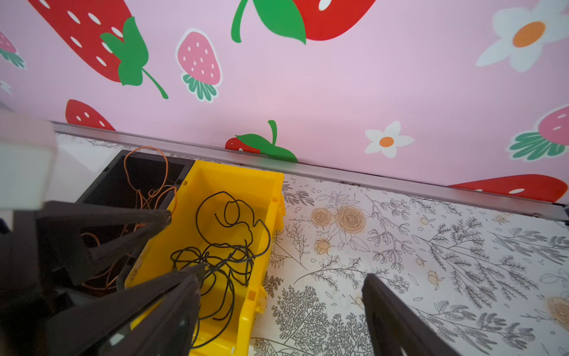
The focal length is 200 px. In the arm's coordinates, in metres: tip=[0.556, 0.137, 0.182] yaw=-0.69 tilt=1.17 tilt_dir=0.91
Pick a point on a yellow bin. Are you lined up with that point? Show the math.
Yellow bin: pixel (252, 186)
Going straight down, the gripper lands at: (290, 324)
Gap right in the picture ≈ -0.042 m
Gap up in the picture ≈ 0.131 m
Picture right, in the arm's axes = (cos(yaw), sin(yaw)) = (cos(-0.69), sin(-0.69)) = (0.771, -0.637)
Picture up, in the arm's axes = (-sin(yaw), cos(yaw)) = (0.637, 0.771)
Move = gap right * picture right + gap up * picture up = -0.042 * (0.771, -0.637) + 0.131 * (0.637, 0.771) = (0.051, 0.128) m
Goal = tip + move = (0.556, 0.137) + (0.051, 0.128) = (0.607, 0.265) m
Distance to move = sqrt(0.051^2 + 0.128^2) = 0.138 m
Lined up (within 0.02 m)? 0.138 >= 0.02, so no
